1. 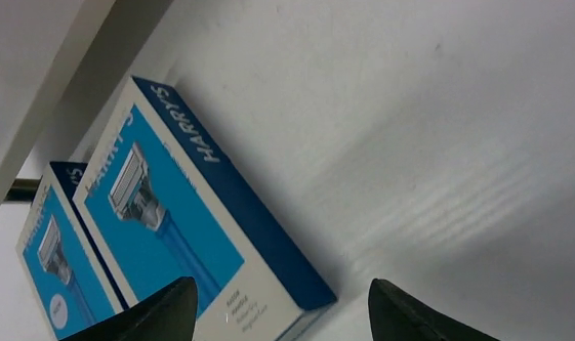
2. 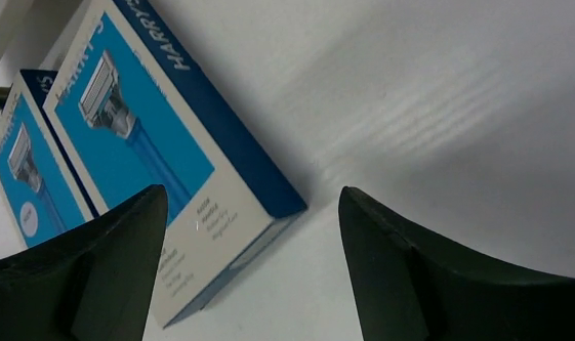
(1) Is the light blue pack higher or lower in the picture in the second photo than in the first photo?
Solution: higher
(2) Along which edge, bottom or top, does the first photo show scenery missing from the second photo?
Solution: top
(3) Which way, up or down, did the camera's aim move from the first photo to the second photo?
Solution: down
